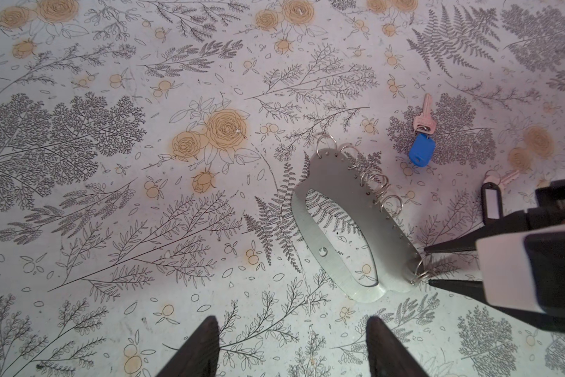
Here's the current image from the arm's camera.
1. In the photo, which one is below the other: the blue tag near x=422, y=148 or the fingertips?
the fingertips
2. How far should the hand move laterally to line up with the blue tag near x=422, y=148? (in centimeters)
14.2 cm right
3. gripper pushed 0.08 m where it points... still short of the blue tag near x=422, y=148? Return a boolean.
true
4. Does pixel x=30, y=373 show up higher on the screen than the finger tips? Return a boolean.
false
